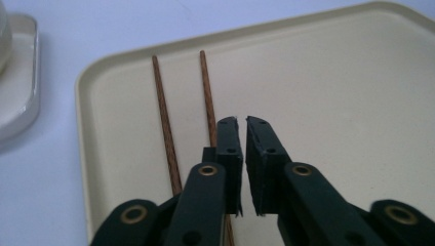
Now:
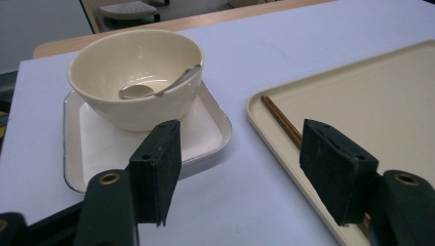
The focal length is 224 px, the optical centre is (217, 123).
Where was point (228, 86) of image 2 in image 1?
[88, 49]
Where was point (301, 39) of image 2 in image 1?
out of view
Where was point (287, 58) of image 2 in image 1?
[189, 18]
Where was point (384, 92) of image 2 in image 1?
[293, 63]
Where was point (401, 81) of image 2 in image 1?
[323, 50]
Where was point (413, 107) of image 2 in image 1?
[324, 83]
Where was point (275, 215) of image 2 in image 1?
[39, 235]
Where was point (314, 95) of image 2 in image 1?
[196, 64]
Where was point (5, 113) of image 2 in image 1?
out of view
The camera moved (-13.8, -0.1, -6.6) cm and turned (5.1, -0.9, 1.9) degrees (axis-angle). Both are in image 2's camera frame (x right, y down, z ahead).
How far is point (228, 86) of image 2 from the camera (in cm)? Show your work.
Match in image 1: (88, 49)
Lens distortion: small
Corrected for the turn = (88, 49) rotated by (-5.1, 0.9, -1.9) degrees = (94, 75)
Shift in x = 94 - 228 = -134 px
Pixels from centre = 94 - 217 = -123 px
Depth = (focal length * move right - pixels from centre * move ahead) / shift = (224 * (-13.8) - (-123) * (-6.6)) / (-134) = (-3091.2 - 811.8) / (-134) = -3903 / (-134) = 29.1 cm
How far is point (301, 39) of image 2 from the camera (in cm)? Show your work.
Match in image 1: out of view, so can't triangulate
Estimated depth ~ 37.7 cm
